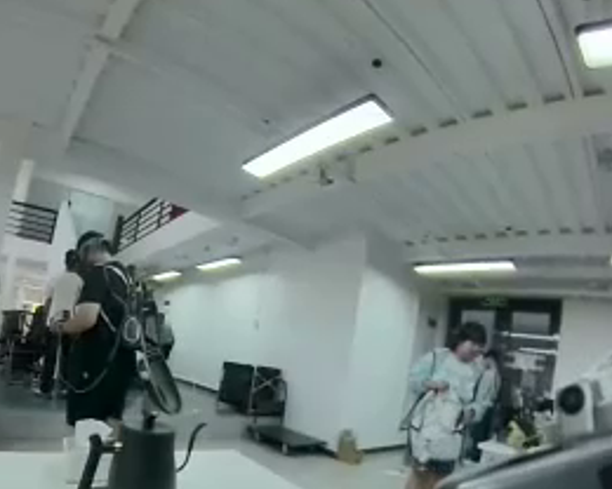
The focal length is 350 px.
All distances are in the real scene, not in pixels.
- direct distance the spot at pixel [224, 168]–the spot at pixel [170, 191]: 64 centimeters
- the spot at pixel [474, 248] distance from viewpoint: 421 centimeters
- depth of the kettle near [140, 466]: 47 centimeters
